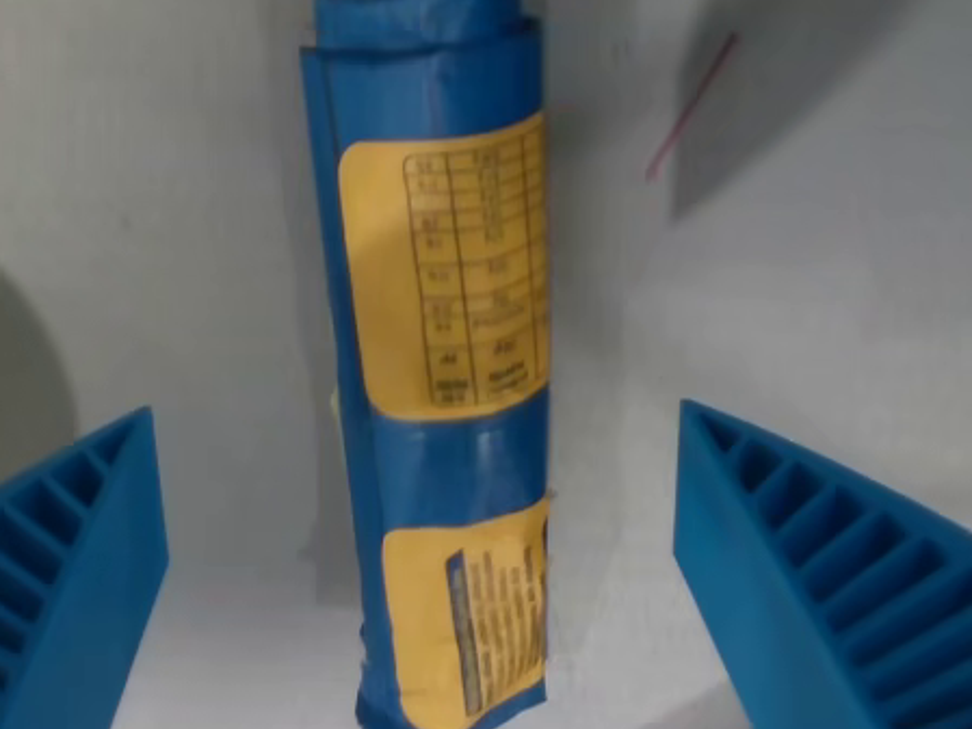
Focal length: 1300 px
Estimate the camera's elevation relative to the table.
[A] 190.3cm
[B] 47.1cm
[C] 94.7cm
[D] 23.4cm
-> [D]
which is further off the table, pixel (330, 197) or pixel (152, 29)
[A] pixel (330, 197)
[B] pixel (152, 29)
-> [A]
